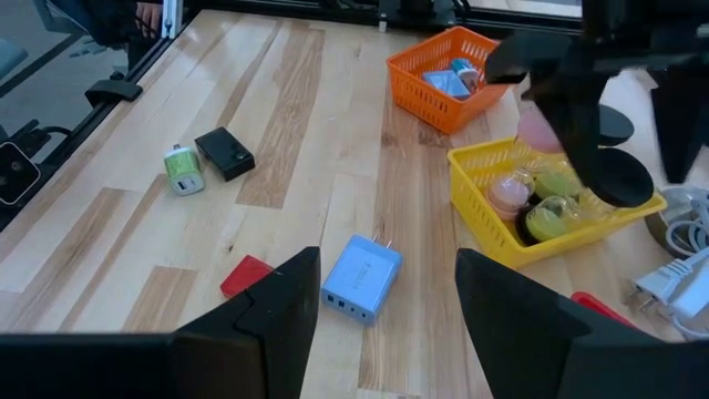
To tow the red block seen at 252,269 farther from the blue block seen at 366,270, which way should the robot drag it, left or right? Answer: left
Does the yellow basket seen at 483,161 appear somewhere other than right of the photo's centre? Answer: no
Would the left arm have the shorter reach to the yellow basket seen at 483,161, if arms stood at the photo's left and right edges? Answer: no
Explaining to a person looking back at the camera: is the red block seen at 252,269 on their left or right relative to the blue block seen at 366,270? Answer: right
